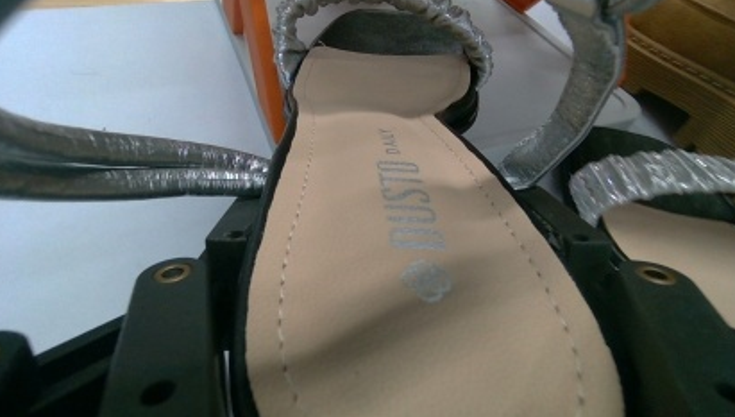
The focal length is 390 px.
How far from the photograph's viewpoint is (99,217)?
0.165m

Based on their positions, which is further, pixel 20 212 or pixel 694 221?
pixel 694 221

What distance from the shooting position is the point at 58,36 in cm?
24.1

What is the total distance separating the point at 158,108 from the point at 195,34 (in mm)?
81

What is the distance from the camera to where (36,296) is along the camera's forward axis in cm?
14.1

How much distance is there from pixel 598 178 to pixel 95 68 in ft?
0.917

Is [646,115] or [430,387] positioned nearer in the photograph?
[430,387]

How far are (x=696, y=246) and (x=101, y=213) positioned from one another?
269 millimetres

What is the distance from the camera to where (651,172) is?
0.546 feet

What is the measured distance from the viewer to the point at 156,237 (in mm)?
163

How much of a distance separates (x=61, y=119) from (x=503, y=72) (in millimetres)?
264

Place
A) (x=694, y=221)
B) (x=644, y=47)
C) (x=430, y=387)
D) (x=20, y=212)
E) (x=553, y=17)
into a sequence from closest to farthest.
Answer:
(x=430, y=387)
(x=20, y=212)
(x=694, y=221)
(x=644, y=47)
(x=553, y=17)

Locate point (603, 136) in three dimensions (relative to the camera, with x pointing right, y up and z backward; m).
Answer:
(0.132, 0.040, -0.215)

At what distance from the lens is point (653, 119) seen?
269 millimetres

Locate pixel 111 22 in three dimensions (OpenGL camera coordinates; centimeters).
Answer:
(-17.1, 12.5, -25.8)

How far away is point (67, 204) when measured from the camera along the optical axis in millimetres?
167

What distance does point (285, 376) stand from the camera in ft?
0.163

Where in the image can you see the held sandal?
(417, 263)
